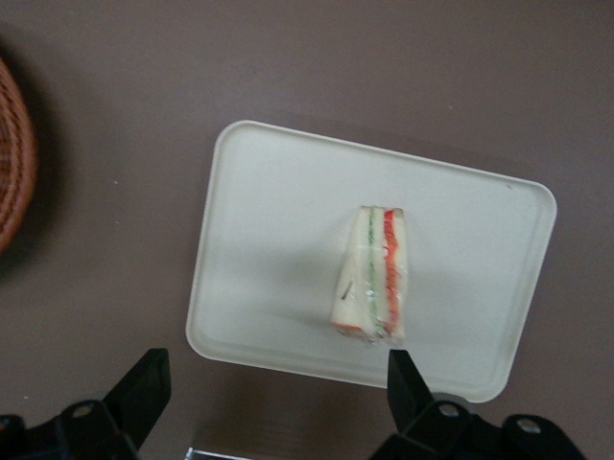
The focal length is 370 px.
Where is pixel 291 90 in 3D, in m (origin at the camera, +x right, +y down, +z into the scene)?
(-0.019, -0.152, 0.390)

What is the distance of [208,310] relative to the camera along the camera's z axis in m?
0.419

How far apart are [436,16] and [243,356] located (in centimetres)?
42.5

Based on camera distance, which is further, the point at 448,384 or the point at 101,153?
the point at 448,384

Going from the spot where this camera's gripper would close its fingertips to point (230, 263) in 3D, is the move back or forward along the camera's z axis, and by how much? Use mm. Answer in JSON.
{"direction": "forward", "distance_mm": 249}

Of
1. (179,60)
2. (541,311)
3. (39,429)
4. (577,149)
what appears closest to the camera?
(39,429)

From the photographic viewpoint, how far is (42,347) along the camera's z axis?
1.379ft

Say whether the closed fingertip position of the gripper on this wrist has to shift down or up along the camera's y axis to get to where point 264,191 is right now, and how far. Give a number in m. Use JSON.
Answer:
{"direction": "up", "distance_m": 0.100}

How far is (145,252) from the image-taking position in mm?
409

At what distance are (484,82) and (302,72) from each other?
19.5 centimetres

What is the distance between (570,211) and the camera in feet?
1.374

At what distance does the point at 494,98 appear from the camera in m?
0.398

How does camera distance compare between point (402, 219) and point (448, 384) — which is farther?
point (448, 384)

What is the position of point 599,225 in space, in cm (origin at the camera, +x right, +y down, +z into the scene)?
(33.1, -1.1, 42.2)

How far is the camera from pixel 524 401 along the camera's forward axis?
1.480 feet

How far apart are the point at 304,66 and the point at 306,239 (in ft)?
0.598

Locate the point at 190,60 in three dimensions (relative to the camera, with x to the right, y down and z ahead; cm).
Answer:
(-12.3, -18.0, 38.3)

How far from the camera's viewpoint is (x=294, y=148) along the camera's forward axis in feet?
1.301

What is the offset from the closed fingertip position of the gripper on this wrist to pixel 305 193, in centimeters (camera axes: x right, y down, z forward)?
(0.8, -9.8, 24.1)

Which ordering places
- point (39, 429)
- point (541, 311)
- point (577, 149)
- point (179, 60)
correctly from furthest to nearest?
point (541, 311) > point (577, 149) > point (179, 60) > point (39, 429)

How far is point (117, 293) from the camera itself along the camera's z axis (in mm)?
415

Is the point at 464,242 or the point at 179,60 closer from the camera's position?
the point at 179,60

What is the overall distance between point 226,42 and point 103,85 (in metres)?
0.135

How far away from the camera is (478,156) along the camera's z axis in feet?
1.332

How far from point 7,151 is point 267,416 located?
0.399 meters

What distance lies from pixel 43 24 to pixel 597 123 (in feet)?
1.930

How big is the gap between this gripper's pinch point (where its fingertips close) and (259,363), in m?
0.287
